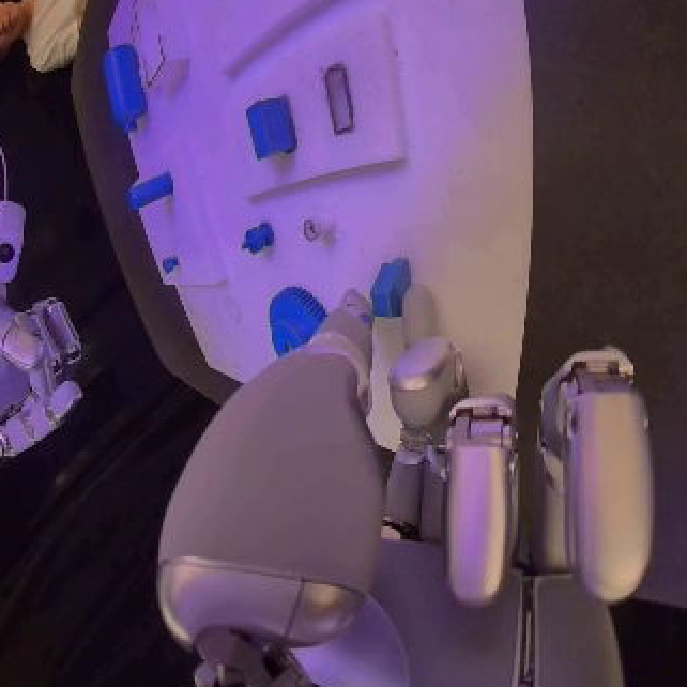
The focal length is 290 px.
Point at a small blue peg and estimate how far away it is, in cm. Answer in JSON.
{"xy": [390, 289], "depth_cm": 13.2}
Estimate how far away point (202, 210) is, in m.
0.206
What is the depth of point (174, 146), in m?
0.190
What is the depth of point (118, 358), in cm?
82.2
